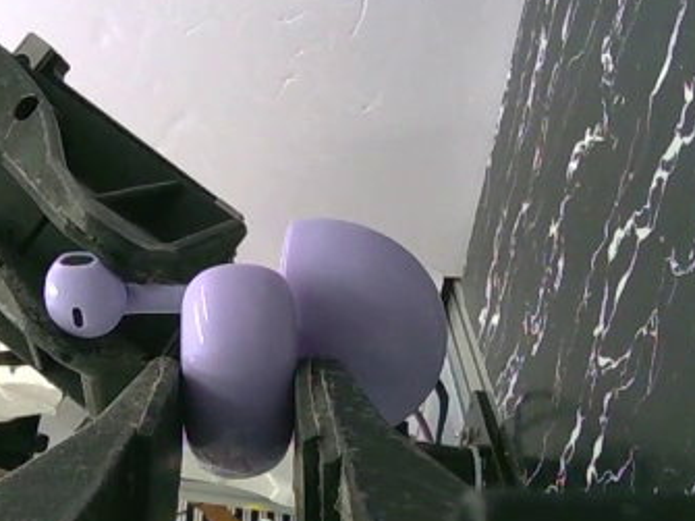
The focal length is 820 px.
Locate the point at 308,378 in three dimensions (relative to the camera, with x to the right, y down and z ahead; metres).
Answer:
(-0.006, 0.019, 0.129)

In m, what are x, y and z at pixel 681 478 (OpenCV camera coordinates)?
(0.140, 0.092, 0.351)

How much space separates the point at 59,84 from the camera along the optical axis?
243 millimetres

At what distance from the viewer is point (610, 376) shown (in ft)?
1.441

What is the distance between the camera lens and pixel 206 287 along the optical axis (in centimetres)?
13.6

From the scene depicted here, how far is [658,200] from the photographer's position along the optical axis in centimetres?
41.5

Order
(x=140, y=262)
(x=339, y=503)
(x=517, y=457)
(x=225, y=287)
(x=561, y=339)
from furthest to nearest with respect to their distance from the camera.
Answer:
1. (x=517, y=457)
2. (x=561, y=339)
3. (x=140, y=262)
4. (x=225, y=287)
5. (x=339, y=503)

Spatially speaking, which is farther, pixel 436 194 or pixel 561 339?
pixel 436 194

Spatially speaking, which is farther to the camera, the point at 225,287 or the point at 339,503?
the point at 225,287

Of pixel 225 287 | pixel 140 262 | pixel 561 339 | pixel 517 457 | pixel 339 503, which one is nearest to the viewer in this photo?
pixel 339 503

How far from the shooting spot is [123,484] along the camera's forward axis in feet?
0.280

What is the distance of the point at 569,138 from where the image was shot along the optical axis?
572mm

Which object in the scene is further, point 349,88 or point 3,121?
point 349,88

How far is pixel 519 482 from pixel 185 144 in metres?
0.472

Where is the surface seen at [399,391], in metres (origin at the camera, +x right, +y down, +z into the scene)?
(0.009, 0.024, 0.151)

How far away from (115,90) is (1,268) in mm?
665

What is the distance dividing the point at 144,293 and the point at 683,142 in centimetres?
32.1

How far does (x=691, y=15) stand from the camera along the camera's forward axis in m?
0.410

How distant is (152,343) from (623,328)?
301 millimetres

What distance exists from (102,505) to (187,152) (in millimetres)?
781

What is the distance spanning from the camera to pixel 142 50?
2.601 ft

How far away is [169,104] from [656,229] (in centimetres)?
54.0

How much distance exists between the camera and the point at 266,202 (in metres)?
0.854
